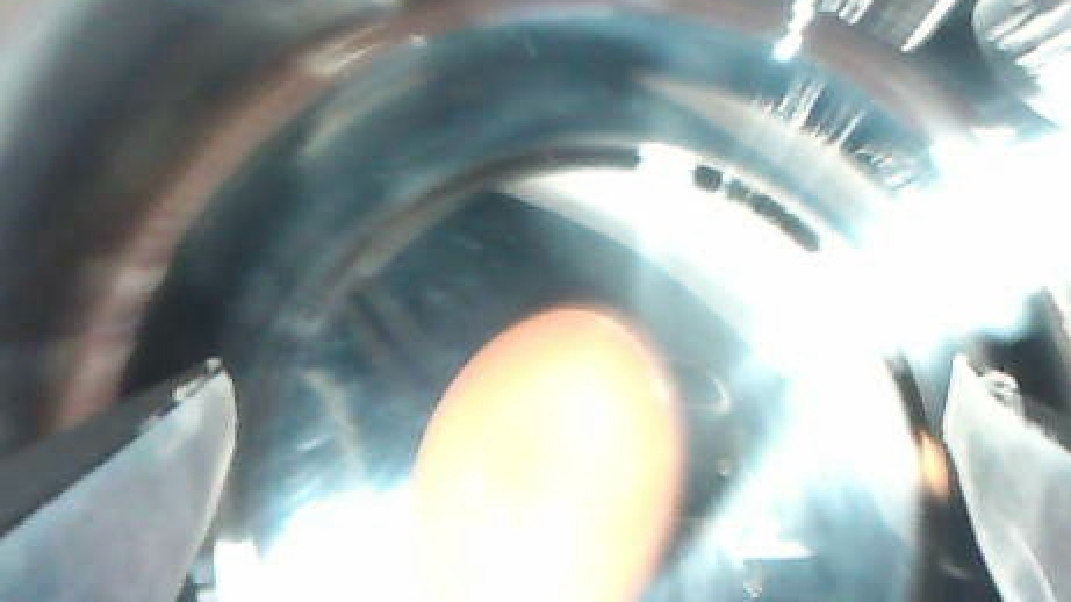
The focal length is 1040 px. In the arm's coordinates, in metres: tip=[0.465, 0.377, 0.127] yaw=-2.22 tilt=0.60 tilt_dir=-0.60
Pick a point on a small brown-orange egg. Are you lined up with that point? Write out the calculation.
Small brown-orange egg: pixel (551, 447)
Going straight down, the gripper lands at: (620, 406)
Offset right in the image ≈ -0.012 m
Offset up in the image ≈ -0.008 m
Image right, in the arm's axes = (cos(yaw), sin(yaw)) = (cos(-2.22), sin(-2.22)) = (-0.605, -0.797)
Image up, in the arm's axes = (-sin(yaw), cos(yaw)) = (0.797, -0.605)
Move = offset right × image right + offset up × image up = -0.012 × (-0.605, -0.797) + (-0.008) × (0.797, -0.605) = (0.001, 0.014) m
New position = tip + move = (0.465, 0.377) + (0.001, 0.014) = (0.466, 0.391) m
Distance to move = √(0.001² + 0.014²) = 0.014 m
Lined up (within 0.02 m)? 0.014 < 0.02, so yes
